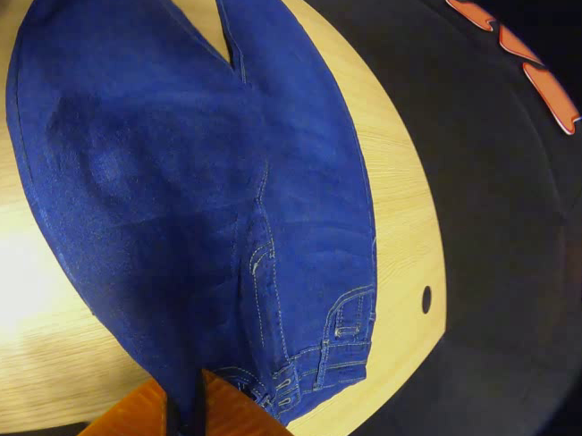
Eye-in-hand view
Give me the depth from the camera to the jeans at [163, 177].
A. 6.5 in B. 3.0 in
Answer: A.
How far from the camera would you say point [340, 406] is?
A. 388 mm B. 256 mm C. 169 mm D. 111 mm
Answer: B.
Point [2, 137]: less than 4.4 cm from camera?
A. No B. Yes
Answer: A.
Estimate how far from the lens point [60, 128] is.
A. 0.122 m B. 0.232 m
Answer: A.
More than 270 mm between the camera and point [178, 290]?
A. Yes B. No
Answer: B.
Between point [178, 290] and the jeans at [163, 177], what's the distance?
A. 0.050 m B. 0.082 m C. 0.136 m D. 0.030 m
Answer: B.
